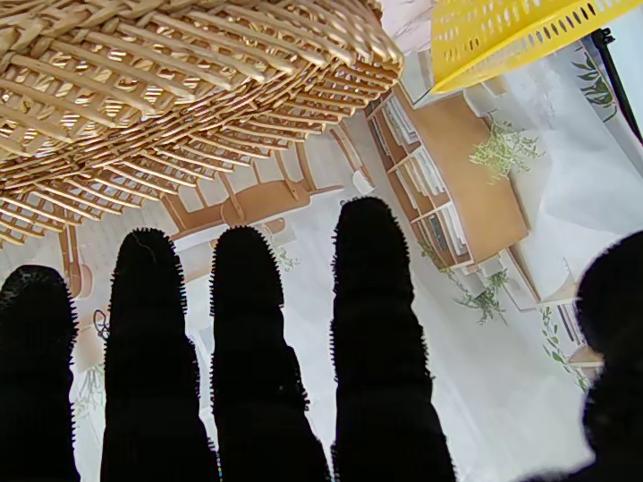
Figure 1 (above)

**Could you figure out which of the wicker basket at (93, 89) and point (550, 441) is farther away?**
Point (550, 441) is further.

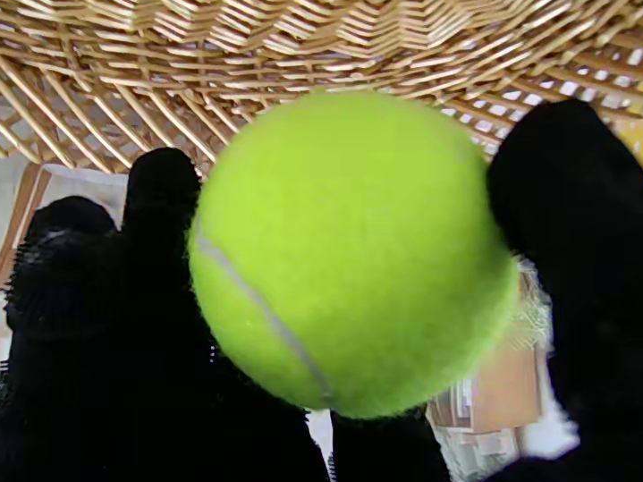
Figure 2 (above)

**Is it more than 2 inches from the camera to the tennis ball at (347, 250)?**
yep

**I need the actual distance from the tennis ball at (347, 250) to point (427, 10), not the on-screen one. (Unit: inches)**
About 6.3 inches, straight-line.

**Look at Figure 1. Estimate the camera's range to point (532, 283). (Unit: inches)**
Depth: 43.9 inches.

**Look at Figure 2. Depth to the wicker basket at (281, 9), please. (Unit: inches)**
Approximately 7.8 inches.

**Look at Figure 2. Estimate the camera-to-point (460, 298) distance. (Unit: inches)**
About 3.5 inches from the camera.

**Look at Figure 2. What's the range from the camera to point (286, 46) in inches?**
Depth: 8.9 inches.

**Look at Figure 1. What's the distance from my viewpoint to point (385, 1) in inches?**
14.6 inches.

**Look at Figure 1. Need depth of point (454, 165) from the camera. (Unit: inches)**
41.8 inches.

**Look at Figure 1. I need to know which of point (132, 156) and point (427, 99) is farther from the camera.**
Point (427, 99) is the more distant one.

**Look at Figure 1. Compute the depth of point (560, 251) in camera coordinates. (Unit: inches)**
I'd estimate 45.1 inches.

